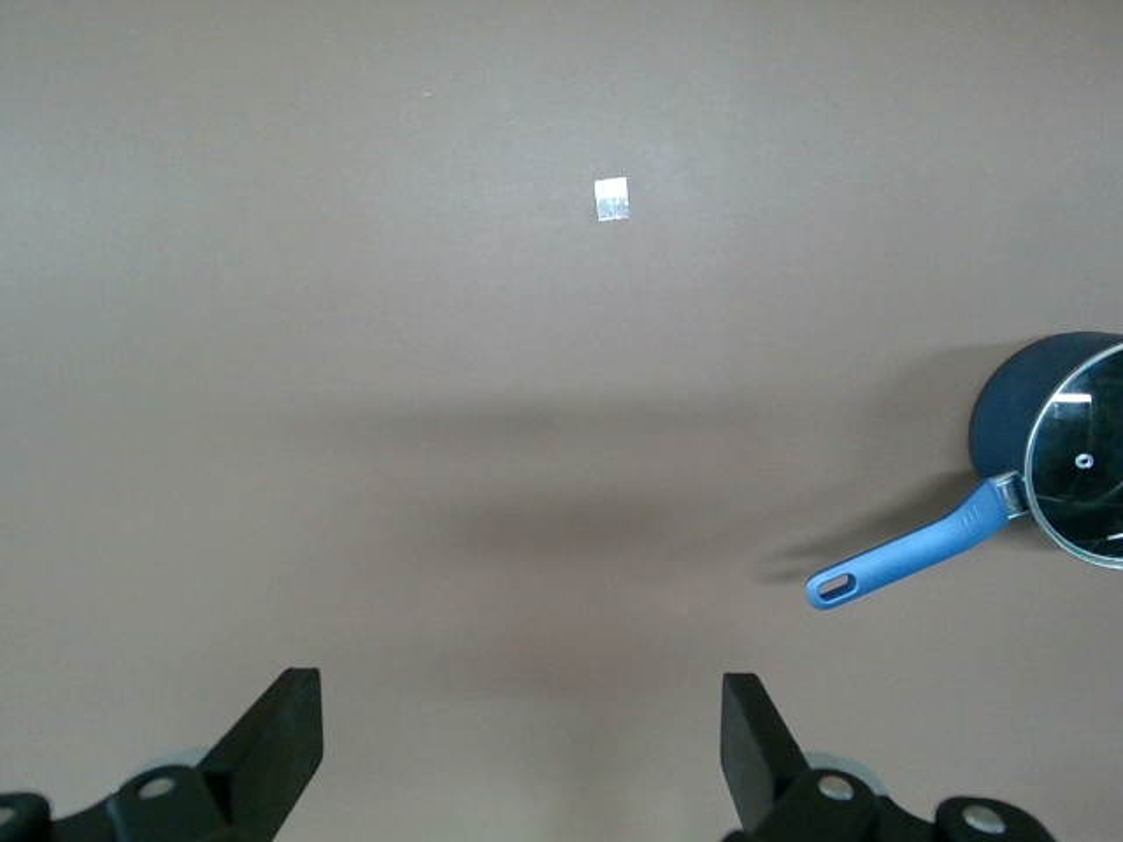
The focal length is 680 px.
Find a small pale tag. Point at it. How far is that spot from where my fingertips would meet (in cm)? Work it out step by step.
Where the fingertips would meet: at (524, 685), depth: about 16.4 cm
Small pale tag: at (611, 200), depth: about 52.2 cm
Ahead = object depth - fingertip depth = 52.2 - 16.4 = 35.8 cm
Right of the fingertips: about 4.5 cm
Down from the fingertips: about -23.7 cm
Total distance = sqrt(ahead^2 + right^2 + down^2) = sqrt(35.8^2 + 4.5^2 + (-23.7)^2) = 43.2 cm
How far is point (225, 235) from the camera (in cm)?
53.3
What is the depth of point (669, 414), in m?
0.56
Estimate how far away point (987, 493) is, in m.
0.48
